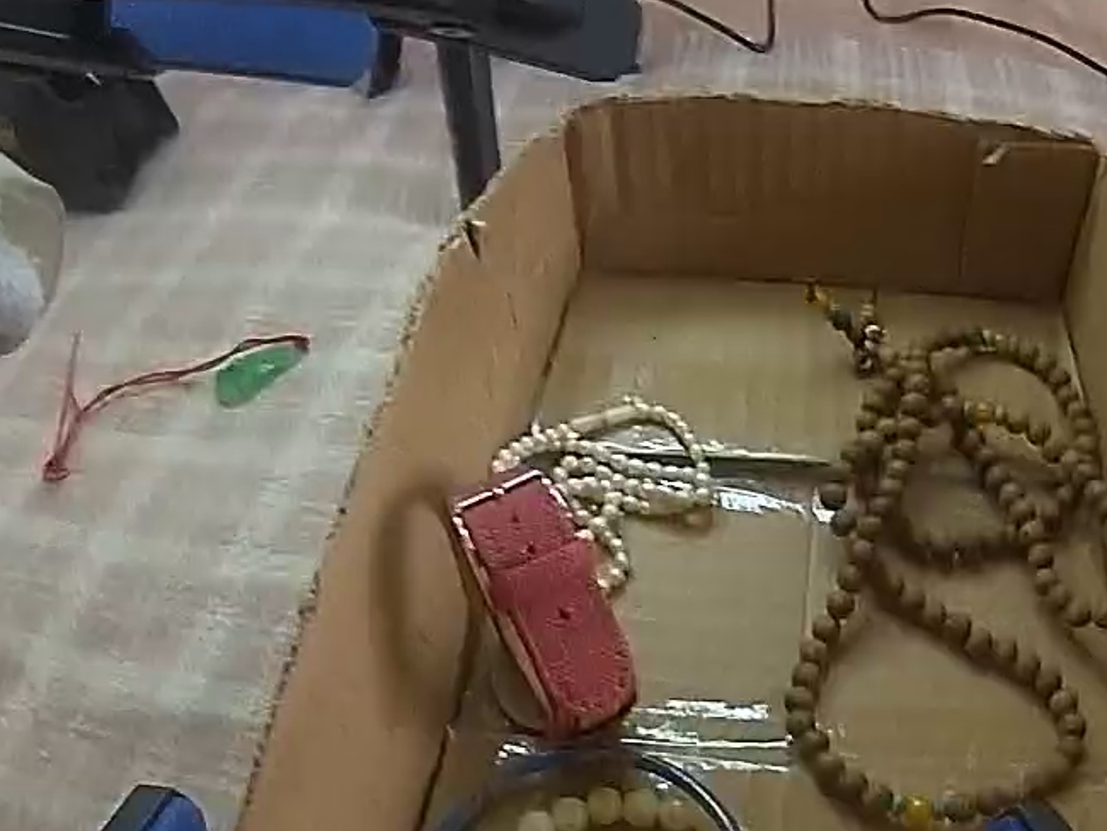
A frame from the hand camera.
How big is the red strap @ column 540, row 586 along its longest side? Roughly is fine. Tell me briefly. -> About 5 cm, I think.
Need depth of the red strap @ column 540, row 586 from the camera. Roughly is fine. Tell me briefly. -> Depth: 19 cm.
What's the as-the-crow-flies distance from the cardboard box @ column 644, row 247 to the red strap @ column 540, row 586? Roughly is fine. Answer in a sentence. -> The distance is about 16 cm.
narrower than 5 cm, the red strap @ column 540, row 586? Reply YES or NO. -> YES
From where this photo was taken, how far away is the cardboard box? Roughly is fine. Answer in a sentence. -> The cardboard box sits about 32 cm away.
